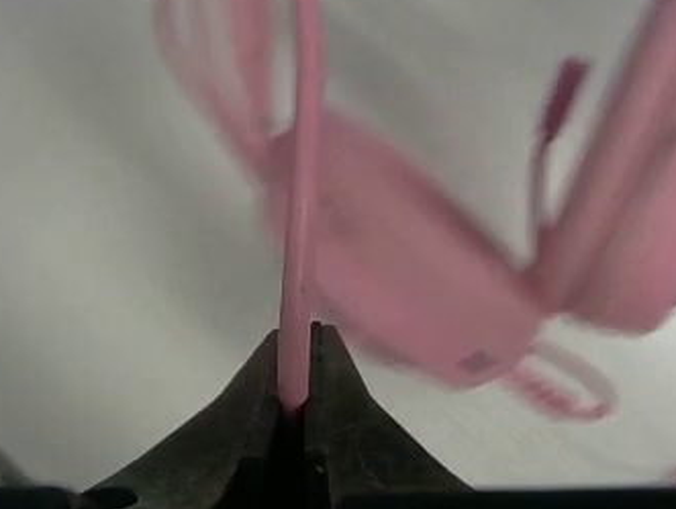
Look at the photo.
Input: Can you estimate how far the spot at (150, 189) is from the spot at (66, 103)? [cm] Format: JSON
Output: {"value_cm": 7.4}
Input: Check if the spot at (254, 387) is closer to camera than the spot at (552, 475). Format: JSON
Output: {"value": true}
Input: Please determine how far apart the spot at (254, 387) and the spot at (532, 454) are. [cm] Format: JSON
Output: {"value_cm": 36.5}
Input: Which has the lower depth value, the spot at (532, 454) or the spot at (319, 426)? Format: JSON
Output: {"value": "spot at (319, 426)"}
